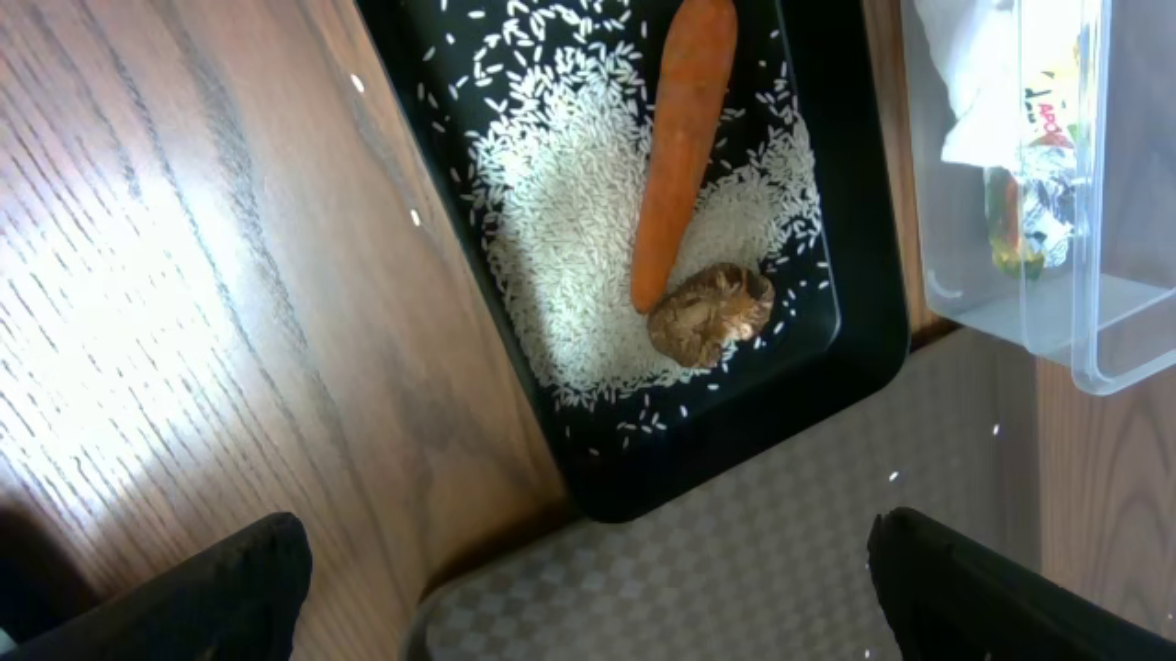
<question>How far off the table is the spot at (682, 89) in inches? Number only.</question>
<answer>1.0</answer>
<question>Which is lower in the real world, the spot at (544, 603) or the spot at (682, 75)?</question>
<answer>spot at (544, 603)</answer>
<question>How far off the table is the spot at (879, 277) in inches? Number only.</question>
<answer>1.1</answer>
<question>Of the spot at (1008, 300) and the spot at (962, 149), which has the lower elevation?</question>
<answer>spot at (962, 149)</answer>
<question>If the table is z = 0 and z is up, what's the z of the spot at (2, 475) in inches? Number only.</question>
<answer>0.0</answer>
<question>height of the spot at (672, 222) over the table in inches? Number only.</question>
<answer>0.9</answer>
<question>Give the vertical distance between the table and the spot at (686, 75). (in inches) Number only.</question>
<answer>1.1</answer>
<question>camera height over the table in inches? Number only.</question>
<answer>10.3</answer>
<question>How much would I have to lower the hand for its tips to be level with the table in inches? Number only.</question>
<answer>7.3</answer>
